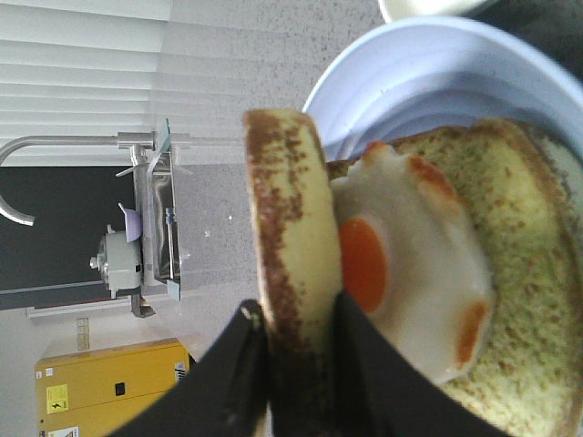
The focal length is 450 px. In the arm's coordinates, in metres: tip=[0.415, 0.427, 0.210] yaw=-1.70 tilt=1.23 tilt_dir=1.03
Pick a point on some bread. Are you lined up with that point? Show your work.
Bread: at (290, 195)
Going straight down, the gripper lands at: (462, 313)
Error right in the picture ~ 0.015 m (measured in the arm's xy plane; from this camera angle, the point appears left of the landing spot)
Error up in the picture ~ 0.034 m
Picture right, in the arm's axes = (cos(yaw), sin(yaw)) = (cos(-1.70), sin(-1.70)) = (-0.129, -0.992)
Picture up, in the arm's axes = (-sin(yaw), cos(yaw)) = (0.992, -0.129)
Move = error right * picture right + error up * picture up = 0.015 * (-0.129, -0.992) + 0.034 * (0.992, -0.129) = (0.032, -0.019) m
Target = tip + move = (0.415, 0.427) + (0.032, -0.019) = (0.447, 0.408) m
Length of the move = sqrt(0.032**2 + (-0.019)**2) = 0.037 m
Lined up (within 0.02 m)? 0.037 >= 0.02, so no
